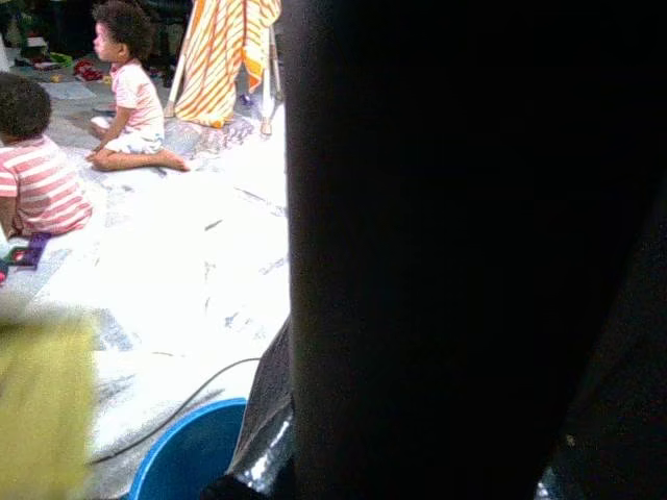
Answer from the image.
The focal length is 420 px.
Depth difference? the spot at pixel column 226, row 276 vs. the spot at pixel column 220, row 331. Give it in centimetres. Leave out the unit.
17.3
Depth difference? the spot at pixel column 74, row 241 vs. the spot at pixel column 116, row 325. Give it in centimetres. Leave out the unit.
22.6
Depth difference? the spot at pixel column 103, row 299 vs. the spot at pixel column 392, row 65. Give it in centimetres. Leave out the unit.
106.3
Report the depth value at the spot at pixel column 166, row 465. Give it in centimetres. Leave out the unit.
60.4
